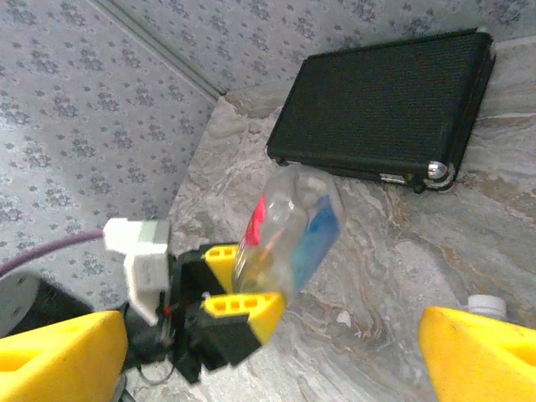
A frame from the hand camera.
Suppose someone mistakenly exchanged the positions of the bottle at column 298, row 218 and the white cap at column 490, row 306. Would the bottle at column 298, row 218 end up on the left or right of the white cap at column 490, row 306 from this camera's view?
Right.
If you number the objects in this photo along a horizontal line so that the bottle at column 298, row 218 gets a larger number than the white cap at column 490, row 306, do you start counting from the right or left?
Right.
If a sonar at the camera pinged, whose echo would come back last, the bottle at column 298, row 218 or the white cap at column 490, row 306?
The white cap.
